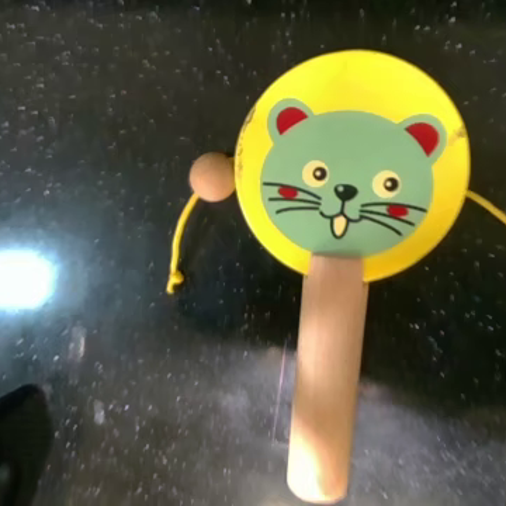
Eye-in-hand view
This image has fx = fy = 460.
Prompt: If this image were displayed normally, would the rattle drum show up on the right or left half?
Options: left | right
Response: right

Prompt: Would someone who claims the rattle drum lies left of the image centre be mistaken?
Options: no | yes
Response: yes

